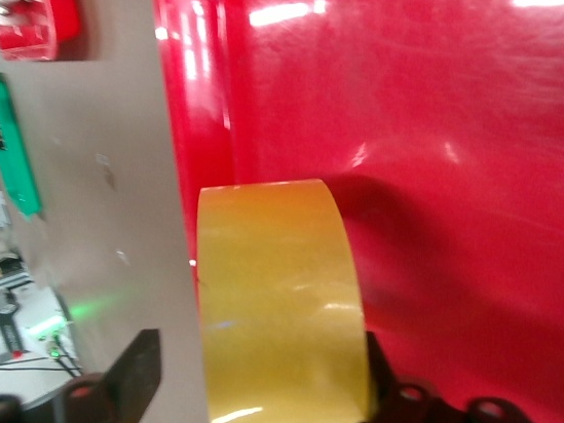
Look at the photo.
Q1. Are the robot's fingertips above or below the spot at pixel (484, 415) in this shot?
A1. above

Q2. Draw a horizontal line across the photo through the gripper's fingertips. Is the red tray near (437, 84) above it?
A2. yes

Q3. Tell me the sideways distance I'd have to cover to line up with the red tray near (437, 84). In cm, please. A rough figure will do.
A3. right: 6

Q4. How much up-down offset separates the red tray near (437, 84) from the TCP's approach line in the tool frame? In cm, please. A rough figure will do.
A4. up: 10

